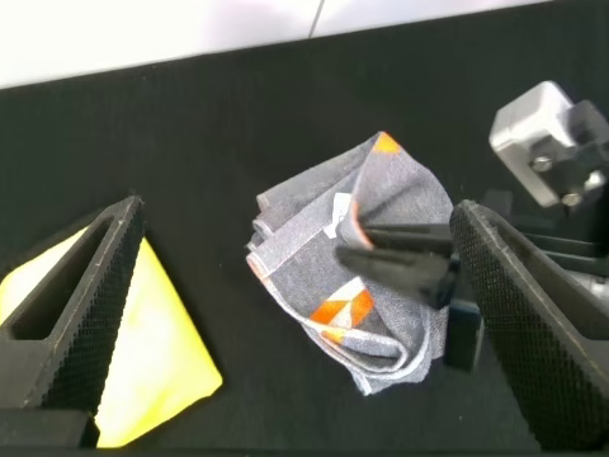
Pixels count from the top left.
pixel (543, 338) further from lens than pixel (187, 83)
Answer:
no
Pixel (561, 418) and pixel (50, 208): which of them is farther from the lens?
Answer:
It would be pixel (50, 208).
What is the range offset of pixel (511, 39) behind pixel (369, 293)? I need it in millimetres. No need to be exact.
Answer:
Around 180 millimetres deeper.
